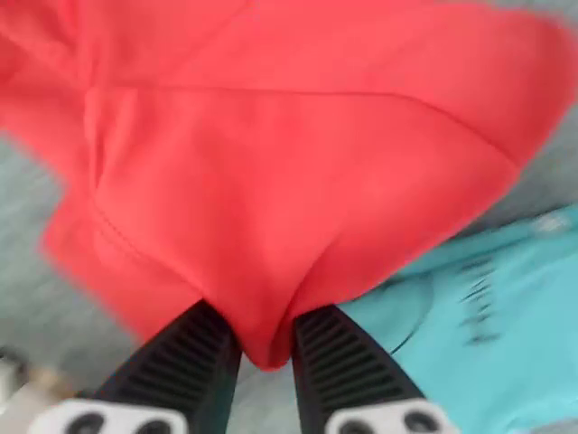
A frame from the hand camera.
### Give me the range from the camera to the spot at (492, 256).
about 214 millimetres

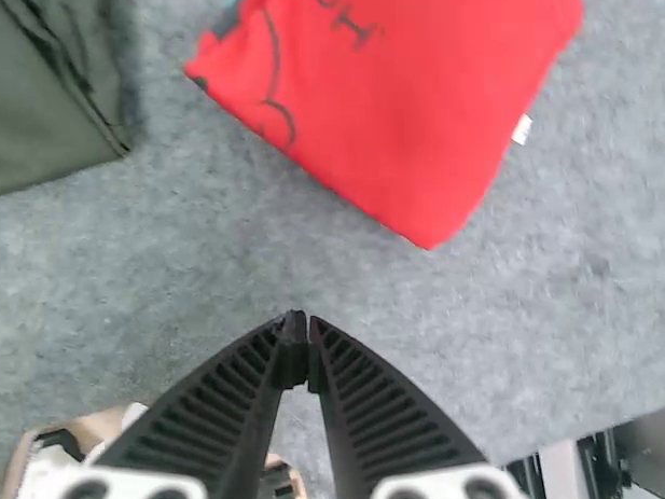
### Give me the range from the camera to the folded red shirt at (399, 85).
about 227 millimetres

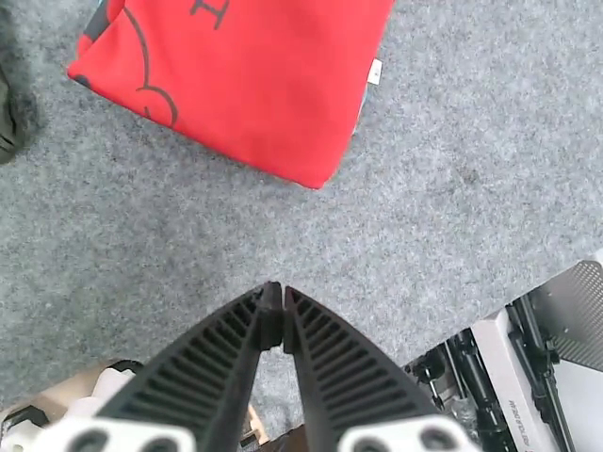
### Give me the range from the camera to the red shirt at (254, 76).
about 229 millimetres

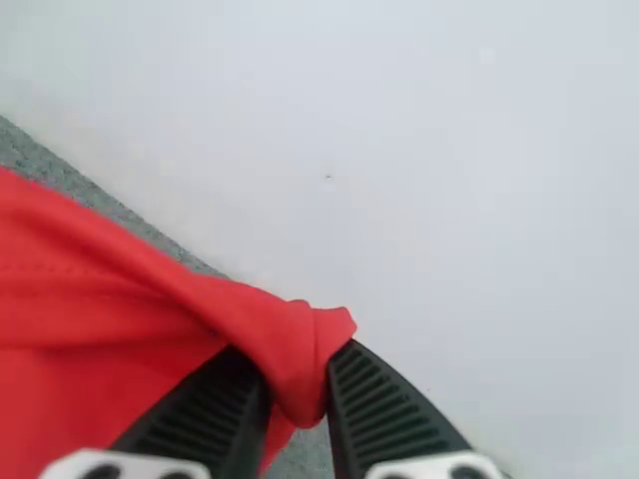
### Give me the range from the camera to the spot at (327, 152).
about 285 millimetres

